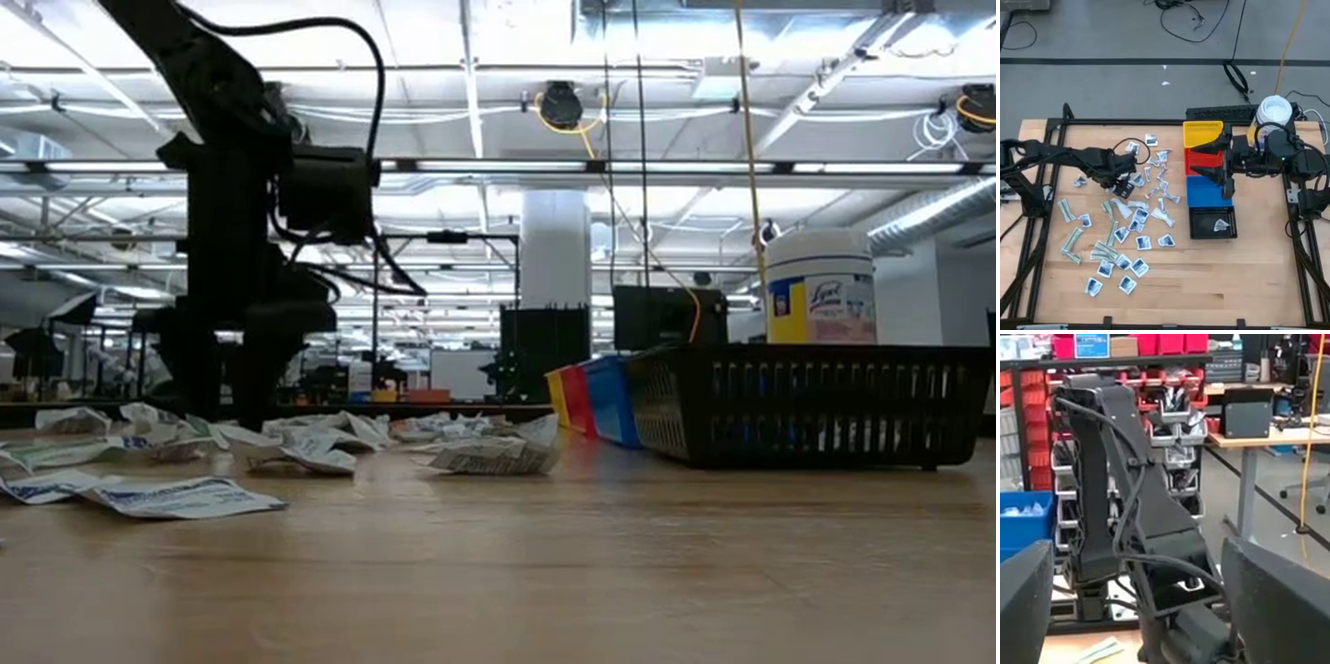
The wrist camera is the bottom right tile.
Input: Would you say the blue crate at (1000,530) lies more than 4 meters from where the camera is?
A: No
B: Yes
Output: A
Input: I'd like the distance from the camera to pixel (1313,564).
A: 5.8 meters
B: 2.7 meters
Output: B
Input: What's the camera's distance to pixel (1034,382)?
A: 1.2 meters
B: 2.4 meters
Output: B
